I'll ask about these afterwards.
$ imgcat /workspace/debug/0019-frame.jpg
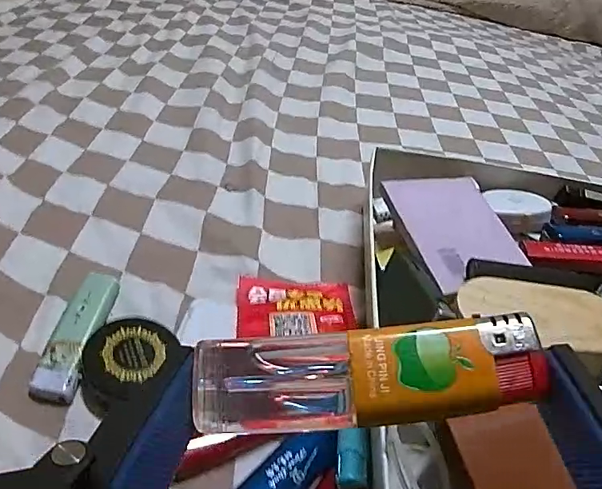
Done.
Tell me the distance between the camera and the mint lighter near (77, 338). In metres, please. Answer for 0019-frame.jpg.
0.224 metres
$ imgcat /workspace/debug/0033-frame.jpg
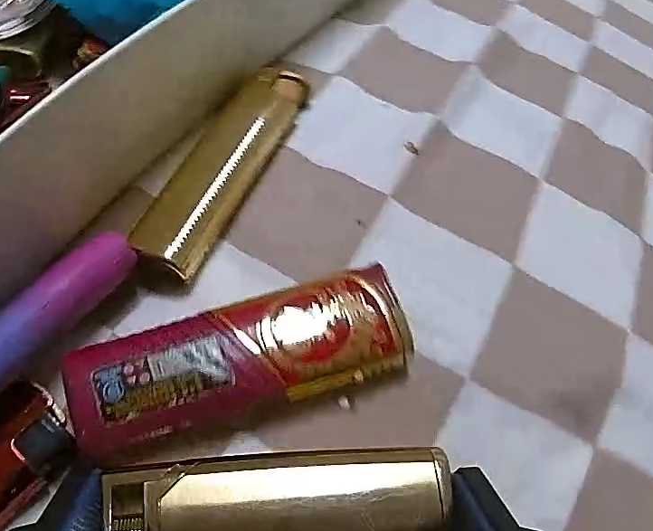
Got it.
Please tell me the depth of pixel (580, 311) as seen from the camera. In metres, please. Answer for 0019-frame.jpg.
0.208 metres
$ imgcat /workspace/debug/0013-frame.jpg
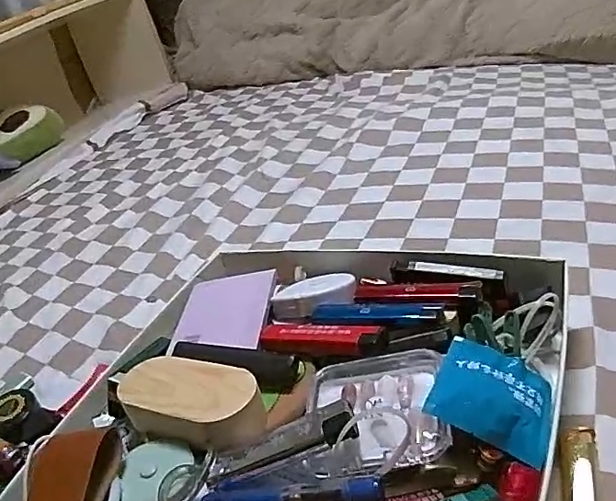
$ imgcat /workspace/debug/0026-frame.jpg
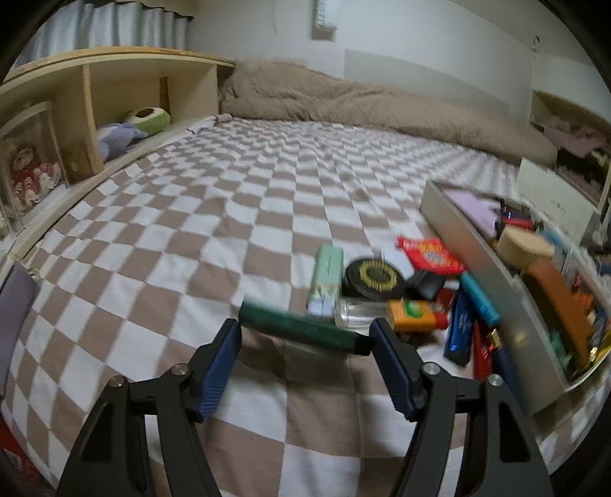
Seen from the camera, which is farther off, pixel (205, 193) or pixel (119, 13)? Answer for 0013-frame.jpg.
Pixel (119, 13)
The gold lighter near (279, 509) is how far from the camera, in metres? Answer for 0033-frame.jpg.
0.099 metres
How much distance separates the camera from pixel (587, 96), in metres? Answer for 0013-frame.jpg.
0.718 metres
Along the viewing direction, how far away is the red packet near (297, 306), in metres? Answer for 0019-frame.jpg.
0.268 metres
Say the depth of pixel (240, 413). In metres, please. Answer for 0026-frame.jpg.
0.099 metres
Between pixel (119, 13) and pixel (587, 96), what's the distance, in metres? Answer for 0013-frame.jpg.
1.005 metres
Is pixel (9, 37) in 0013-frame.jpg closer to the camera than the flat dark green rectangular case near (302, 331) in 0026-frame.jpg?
No
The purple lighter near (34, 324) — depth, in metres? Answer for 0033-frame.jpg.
0.113 metres
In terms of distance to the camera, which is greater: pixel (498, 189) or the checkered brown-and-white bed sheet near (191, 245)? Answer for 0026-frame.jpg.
Pixel (498, 189)
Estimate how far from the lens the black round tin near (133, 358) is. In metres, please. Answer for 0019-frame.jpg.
0.213 metres
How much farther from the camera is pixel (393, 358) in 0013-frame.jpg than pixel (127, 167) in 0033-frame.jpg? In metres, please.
0.159 metres
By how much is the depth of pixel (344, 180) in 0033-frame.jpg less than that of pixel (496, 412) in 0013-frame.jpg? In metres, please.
0.091 metres
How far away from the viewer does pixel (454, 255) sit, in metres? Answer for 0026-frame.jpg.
0.221 metres
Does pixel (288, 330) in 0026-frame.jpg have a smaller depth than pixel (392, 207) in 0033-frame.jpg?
Yes
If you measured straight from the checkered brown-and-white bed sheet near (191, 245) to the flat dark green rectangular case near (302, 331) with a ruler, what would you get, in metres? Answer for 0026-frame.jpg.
0.147 metres
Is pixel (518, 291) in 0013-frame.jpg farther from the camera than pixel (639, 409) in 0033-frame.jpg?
Yes
